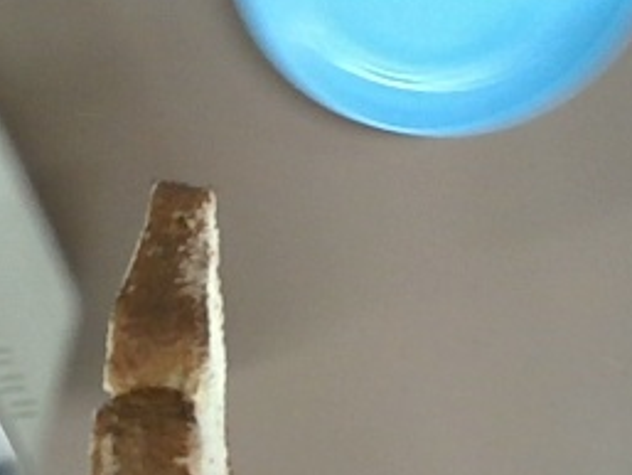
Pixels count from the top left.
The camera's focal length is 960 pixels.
Say the depth of the spot at [416, 107]. Answer: Approx. 49 centimetres
Say the depth of the spot at [87, 267]. Answer: Approx. 52 centimetres
Say the depth of the spot at [279, 338]. Answer: Approx. 55 centimetres
Say the depth of the spot at [493, 429]. Answer: Approx. 59 centimetres
Say the depth of the spot at [564, 402]. Answer: Approx. 59 centimetres
Say the depth of the spot at [394, 70]. Answer: Approx. 49 centimetres
